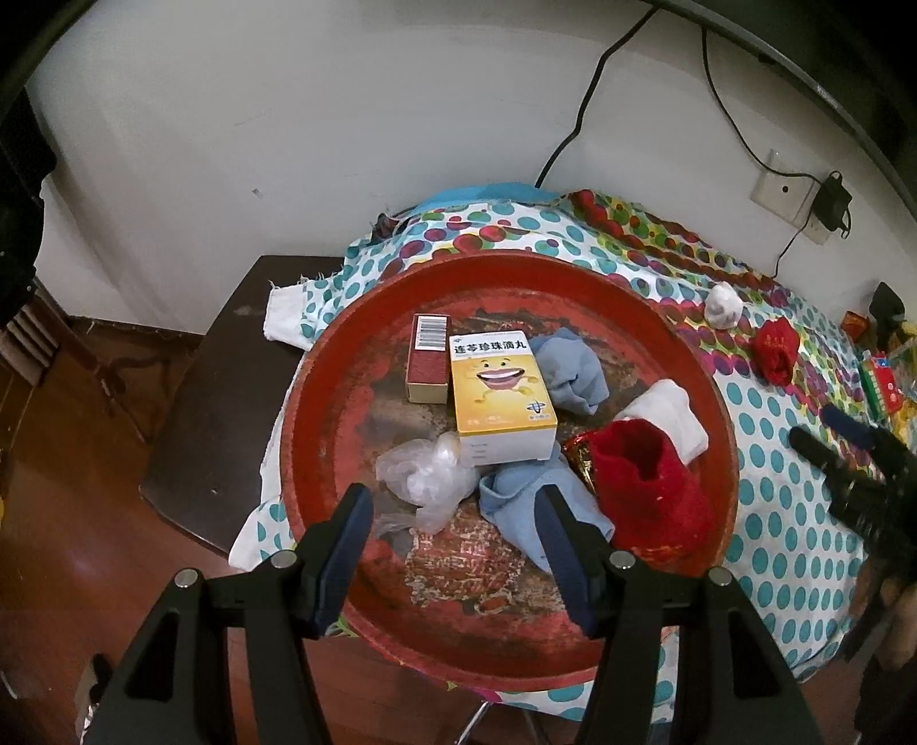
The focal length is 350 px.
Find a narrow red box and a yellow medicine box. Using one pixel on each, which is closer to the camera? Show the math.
Narrow red box: pixel (428, 359), depth ≈ 24.4 cm
Yellow medicine box: pixel (502, 396), depth ≈ 18.8 cm
Depths: 18.8 < 24.4
Closer to the camera: yellow medicine box
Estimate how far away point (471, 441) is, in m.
0.176
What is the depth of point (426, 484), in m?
0.189
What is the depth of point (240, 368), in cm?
44.9
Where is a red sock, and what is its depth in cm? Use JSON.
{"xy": [648, 482], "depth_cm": 16.9}
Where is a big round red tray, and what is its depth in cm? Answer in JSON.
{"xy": [321, 413], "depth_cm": 24.5}
